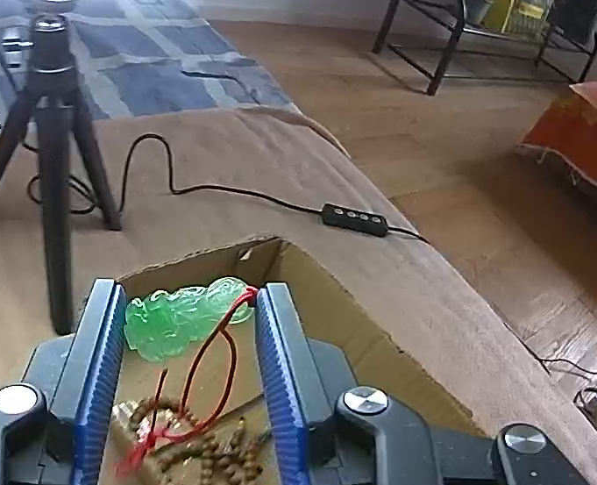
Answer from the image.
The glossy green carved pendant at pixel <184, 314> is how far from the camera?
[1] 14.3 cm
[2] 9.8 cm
[1] 14.3 cm

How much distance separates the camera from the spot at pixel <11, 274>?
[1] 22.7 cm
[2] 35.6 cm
[2] 35.6 cm

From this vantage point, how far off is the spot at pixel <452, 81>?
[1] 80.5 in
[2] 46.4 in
[1] 80.5 in

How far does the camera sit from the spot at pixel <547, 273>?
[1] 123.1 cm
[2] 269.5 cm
[1] 123.1 cm

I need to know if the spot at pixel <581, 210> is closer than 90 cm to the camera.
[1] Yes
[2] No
[2] No

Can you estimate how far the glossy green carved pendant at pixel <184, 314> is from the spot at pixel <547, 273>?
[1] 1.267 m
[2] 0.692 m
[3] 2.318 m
[1] 1.267 m

